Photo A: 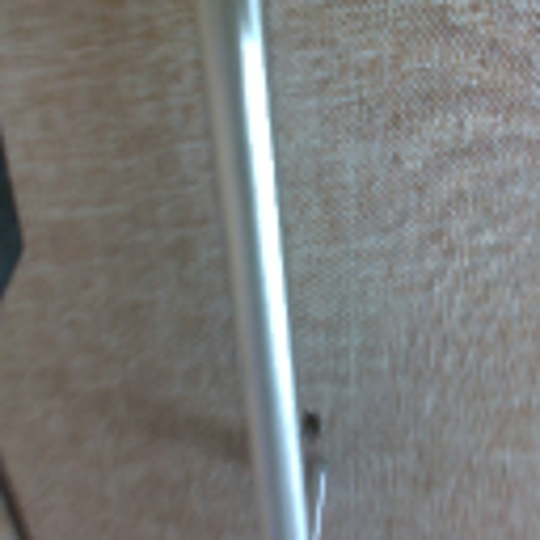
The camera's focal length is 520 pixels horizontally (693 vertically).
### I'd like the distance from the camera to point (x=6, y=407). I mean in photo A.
16.5 cm

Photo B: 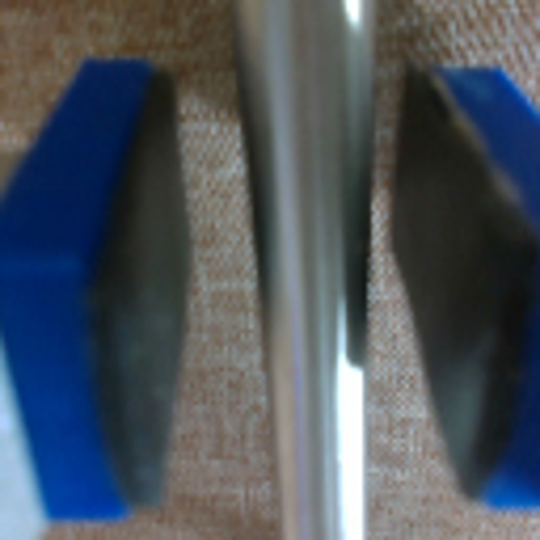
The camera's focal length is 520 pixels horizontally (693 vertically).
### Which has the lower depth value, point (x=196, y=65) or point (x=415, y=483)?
point (x=196, y=65)

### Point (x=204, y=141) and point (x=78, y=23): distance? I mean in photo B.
10.3 cm

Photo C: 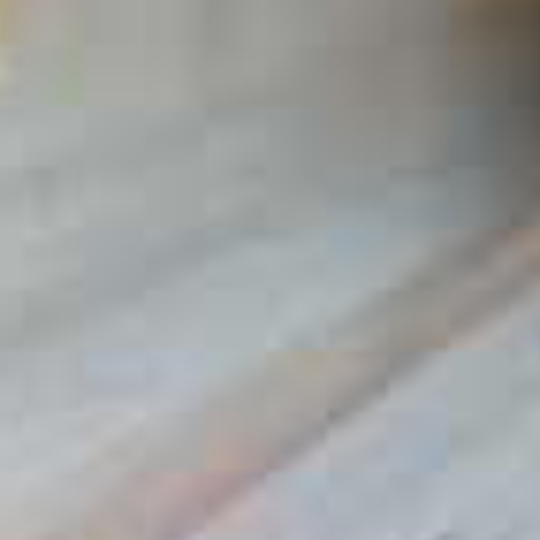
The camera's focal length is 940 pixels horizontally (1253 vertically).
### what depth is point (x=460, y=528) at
44.1 cm

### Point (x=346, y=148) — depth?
33.0 cm

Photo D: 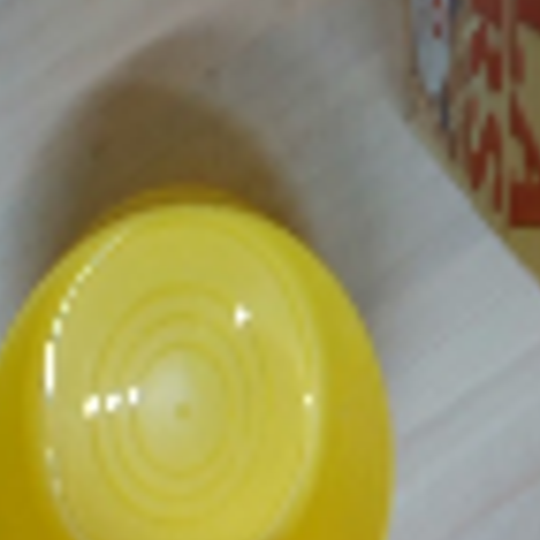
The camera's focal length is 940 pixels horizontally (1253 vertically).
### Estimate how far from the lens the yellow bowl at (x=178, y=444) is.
30.0 cm

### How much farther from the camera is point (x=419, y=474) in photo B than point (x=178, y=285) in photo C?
17.1 cm

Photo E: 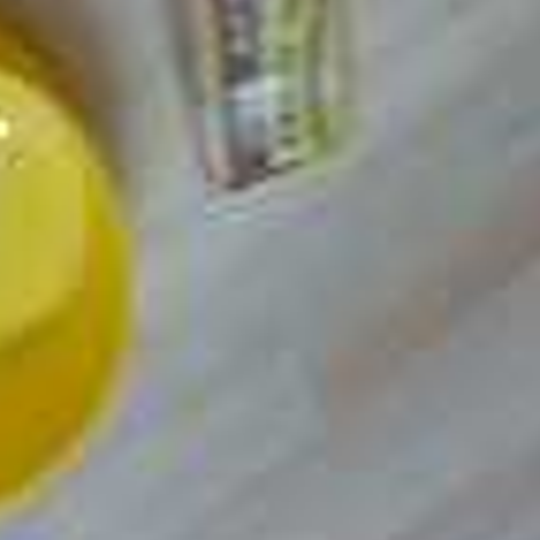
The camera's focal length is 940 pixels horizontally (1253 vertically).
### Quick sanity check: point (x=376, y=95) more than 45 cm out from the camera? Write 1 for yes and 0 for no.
0

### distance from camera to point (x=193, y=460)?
40.8 cm

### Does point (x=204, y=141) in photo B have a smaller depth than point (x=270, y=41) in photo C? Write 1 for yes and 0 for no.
0

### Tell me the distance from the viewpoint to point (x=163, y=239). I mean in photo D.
28.5 cm

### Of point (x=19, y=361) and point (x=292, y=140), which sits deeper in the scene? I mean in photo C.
point (x=292, y=140)

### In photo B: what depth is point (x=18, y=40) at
36.9 cm

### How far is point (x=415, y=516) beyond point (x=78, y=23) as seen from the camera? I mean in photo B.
12.2 cm

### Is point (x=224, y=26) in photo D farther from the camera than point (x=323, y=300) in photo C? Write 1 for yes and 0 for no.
0

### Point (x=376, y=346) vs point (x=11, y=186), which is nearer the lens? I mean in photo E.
point (x=11, y=186)

